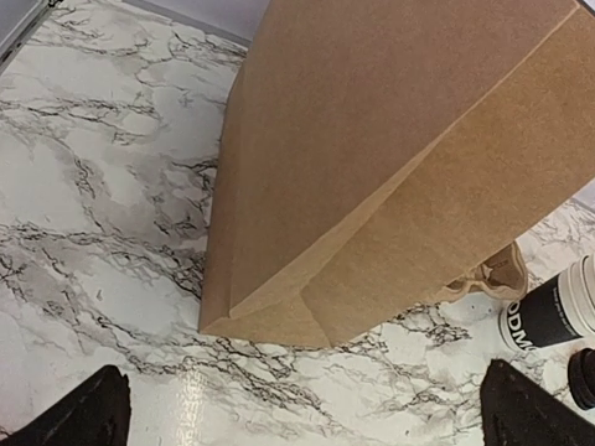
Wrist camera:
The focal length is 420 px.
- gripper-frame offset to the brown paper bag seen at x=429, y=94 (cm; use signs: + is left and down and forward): (-4.2, -5.6, +6.9)
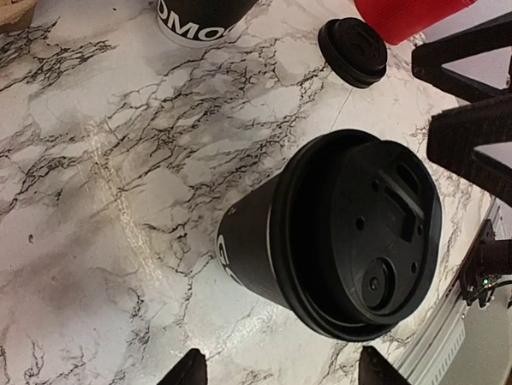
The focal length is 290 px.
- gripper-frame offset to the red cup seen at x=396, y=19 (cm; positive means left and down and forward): (-15.9, -19.5, +33.1)
